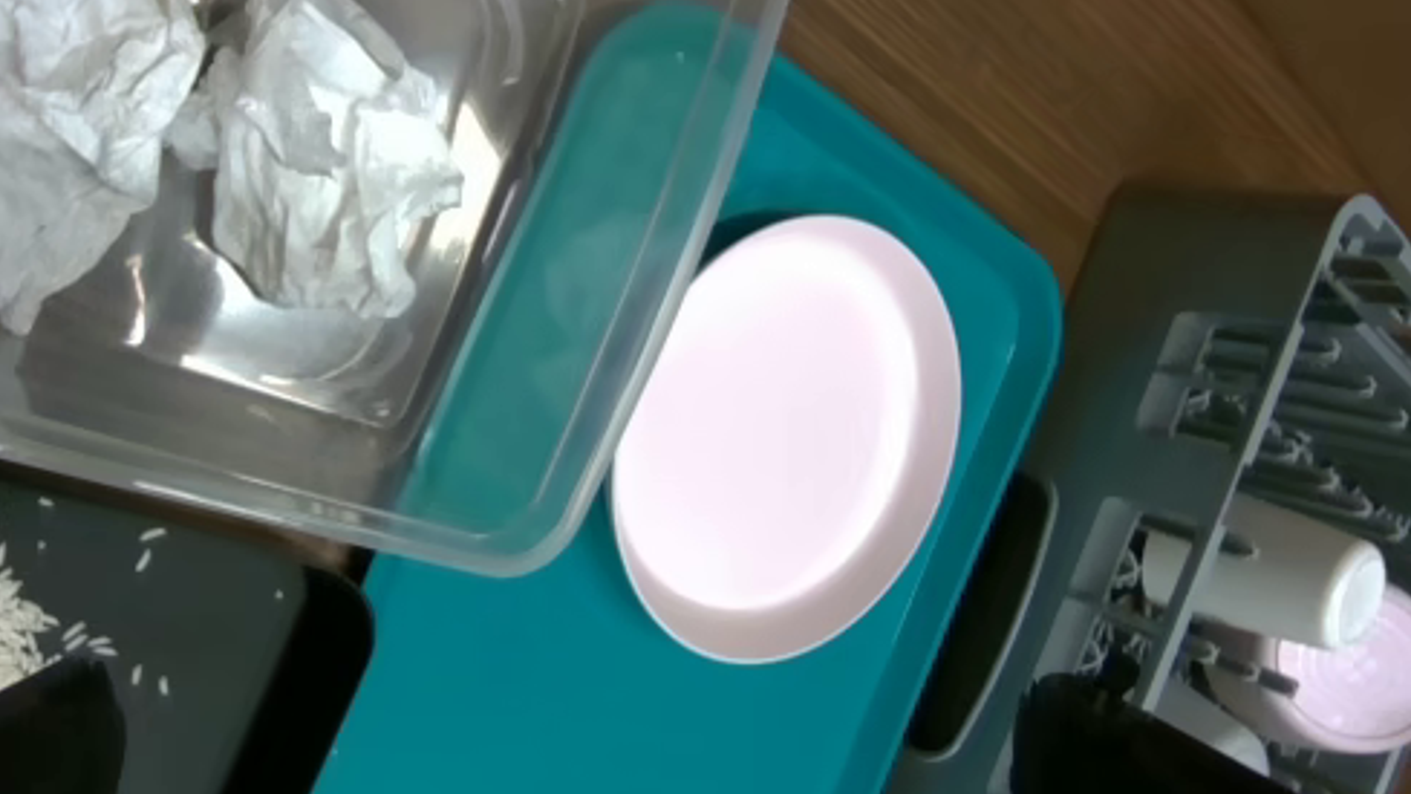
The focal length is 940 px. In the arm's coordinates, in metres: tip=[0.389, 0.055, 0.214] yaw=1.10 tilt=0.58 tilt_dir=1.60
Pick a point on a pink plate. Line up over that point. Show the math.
Pink plate: pixel (783, 463)
Where the gripper would land: (204, 362)
Gap right in the picture ≈ 0.235 m
Gap up in the picture ≈ -0.063 m
Picture right, in the arm's axes = (cos(yaw), sin(yaw)) = (cos(1.10), sin(1.10)) = (0.454, 0.891)
Picture up, in the arm's axes = (-sin(yaw), cos(yaw)) = (-0.891, 0.454)
Move = gap right × picture right + gap up × picture up = 0.235 × (0.454, 0.891) + (-0.063) × (-0.891, 0.454) = (0.163, 0.181) m
Target = tip + move = (0.389, 0.055) + (0.163, 0.181) = (0.552, 0.236) m
Distance to move = √(0.163² + 0.181²) = 0.244 m
Lined up to begin with (within 0.02 m)? 0.244 ≥ 0.02, so no
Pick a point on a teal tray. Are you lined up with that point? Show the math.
Teal tray: pixel (564, 760)
Where the gripper would land: (204, 362)
Gap right in the picture ≈ 0.126 m
Gap up in the picture ≈ -0.174 m
Picture right, in the arm's axes = (cos(yaw), sin(yaw)) = (cos(1.10), sin(1.10)) = (0.454, 0.891)
Picture up, in the arm's axes = (-sin(yaw), cos(yaw)) = (-0.891, 0.454)
Move = gap right × picture right + gap up × picture up = 0.126 × (0.454, 0.891) + (-0.174) × (-0.891, 0.454) = (0.212, 0.033) m
Target = tip + move = (0.389, 0.055) + (0.212, 0.033) = (0.601, 0.088) m
Distance to move = √(0.212² + 0.033²) = 0.215 m
Lined up (within 0.02 m)? 0.215 ≥ 0.02, so no
